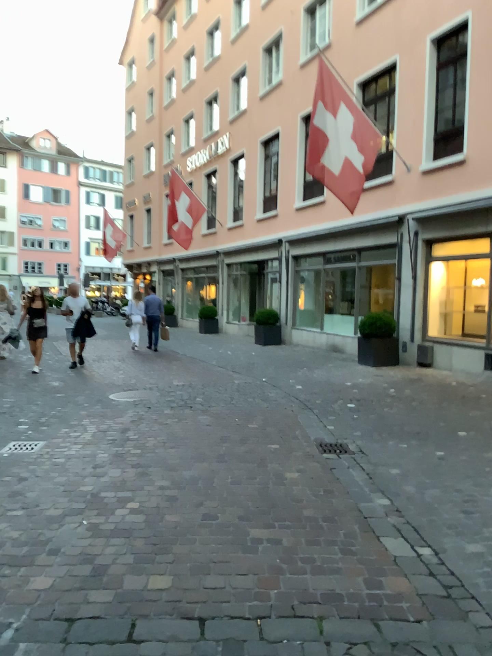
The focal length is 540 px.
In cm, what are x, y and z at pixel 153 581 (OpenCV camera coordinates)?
(-42, 121, 252)

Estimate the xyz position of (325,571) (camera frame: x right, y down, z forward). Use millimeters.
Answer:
(393, 1225, 2656)

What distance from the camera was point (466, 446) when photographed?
15.8 ft

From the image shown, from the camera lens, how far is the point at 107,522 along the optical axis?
3160 millimetres

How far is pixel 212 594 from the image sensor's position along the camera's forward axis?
243 cm

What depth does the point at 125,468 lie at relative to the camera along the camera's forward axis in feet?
13.6

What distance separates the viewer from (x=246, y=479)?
3963mm

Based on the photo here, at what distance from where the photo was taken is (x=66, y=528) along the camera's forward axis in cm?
308

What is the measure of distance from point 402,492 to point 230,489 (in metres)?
1.19

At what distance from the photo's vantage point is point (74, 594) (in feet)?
7.92

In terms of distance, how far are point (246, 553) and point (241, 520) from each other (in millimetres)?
419

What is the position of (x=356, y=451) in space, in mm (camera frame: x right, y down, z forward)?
(969, 1134, 4734)

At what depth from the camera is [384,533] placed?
10.3 feet

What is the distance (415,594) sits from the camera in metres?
2.49

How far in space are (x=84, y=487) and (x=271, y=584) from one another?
1.74 m
